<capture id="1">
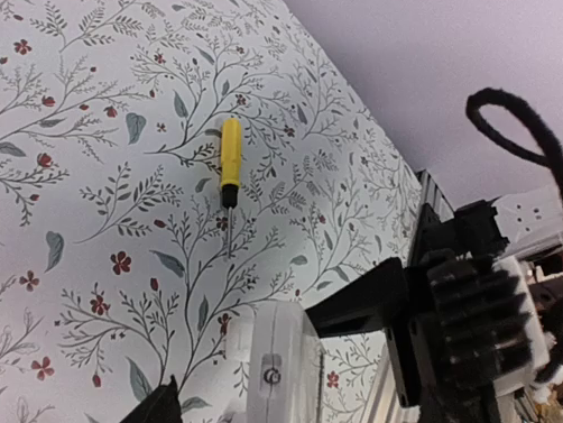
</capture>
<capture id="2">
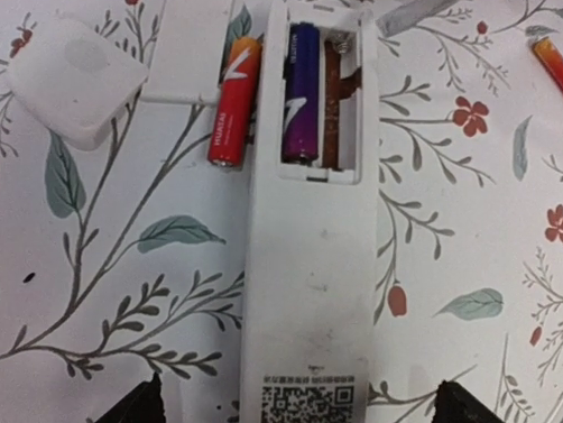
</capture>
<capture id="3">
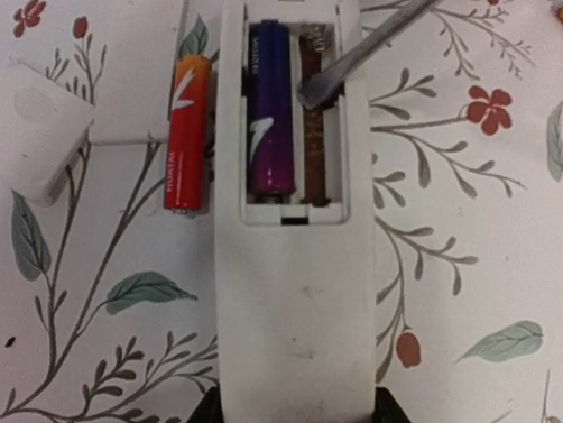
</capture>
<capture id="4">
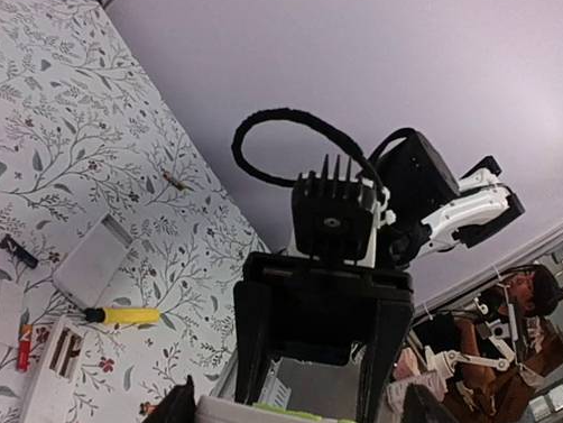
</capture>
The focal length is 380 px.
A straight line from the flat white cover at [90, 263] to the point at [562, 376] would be 518.6 centimeters long.
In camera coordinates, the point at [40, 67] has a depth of 46.0 centimeters.
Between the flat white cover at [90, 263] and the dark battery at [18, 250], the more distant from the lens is the flat white cover.
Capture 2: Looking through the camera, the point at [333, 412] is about 9.5 centimeters away.
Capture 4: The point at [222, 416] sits 8.2 centimeters from the camera.
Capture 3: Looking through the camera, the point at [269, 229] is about 8.1 centimeters away.
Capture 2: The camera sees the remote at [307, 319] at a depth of 9.7 centimeters.
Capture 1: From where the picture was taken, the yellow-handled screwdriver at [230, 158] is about 35.2 centimeters away.
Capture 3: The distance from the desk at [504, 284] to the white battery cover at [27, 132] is 15.2 centimeters.
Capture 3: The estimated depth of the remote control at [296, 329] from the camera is 7.8 centimeters.
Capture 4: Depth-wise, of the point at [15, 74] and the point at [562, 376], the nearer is the point at [15, 74].
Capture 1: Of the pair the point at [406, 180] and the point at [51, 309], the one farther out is the point at [406, 180].
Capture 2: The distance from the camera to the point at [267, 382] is 9.3 centimeters.
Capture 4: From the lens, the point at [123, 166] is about 53.1 centimeters away.
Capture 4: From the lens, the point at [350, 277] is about 21.4 centimeters away.
